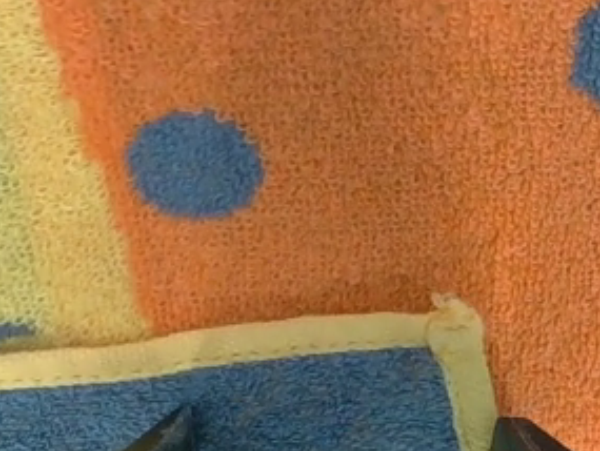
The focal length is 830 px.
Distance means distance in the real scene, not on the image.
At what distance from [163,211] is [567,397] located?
7.9 cm

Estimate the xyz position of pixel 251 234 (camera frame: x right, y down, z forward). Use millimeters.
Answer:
(-8, 2, 137)

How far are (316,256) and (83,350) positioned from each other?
0.044 metres

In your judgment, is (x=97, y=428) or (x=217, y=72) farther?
(x=97, y=428)

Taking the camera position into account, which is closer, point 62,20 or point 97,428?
point 62,20

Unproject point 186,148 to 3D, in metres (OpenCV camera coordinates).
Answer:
(-0.017, -0.011, 0.132)

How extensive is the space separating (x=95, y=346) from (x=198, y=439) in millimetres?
24

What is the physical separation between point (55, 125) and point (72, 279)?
25 millimetres

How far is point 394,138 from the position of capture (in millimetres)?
131

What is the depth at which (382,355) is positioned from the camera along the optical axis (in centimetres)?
14.3

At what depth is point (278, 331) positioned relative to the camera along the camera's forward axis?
0.143 m

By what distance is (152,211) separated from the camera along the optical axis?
136mm

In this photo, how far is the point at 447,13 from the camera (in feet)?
0.407

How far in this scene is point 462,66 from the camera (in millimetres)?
127

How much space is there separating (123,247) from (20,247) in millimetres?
16

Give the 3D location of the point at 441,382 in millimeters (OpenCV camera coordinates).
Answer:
(25, 28, 145)

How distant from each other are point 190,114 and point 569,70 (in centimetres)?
5.8

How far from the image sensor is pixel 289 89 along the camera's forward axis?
0.422ft

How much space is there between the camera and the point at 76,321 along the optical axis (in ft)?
0.469

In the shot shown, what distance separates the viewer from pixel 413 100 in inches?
5.05
